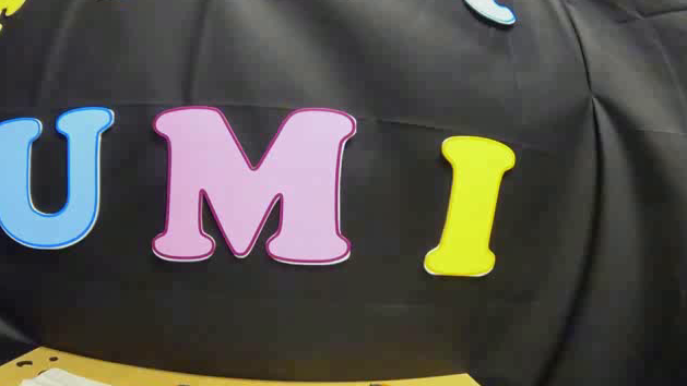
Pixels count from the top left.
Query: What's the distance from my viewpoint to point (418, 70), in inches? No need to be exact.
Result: 28 in from the camera.
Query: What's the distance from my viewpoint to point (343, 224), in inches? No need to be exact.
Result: 26 in from the camera.
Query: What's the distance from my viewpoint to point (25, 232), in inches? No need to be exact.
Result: 20 in from the camera.
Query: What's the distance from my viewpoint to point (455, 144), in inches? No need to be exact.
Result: 28 in from the camera.
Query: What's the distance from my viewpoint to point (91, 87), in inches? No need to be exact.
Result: 22 in from the camera.
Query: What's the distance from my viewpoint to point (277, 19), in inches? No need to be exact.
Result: 26 in from the camera.
